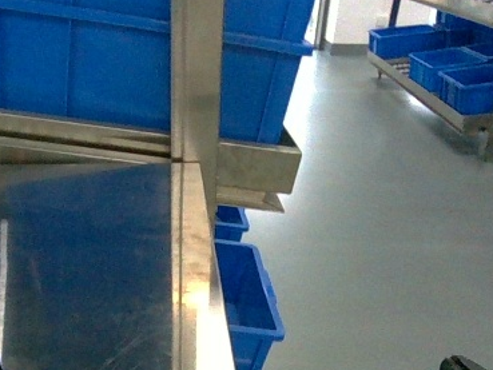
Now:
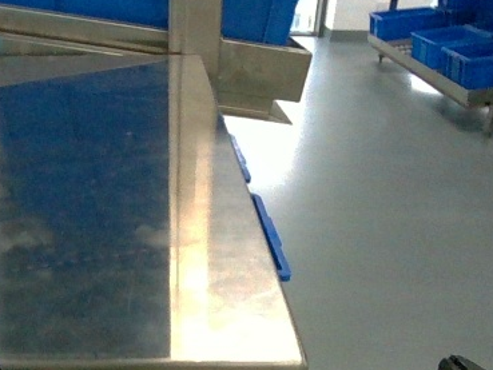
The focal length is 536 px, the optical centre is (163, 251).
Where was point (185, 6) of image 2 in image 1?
[186, 119]
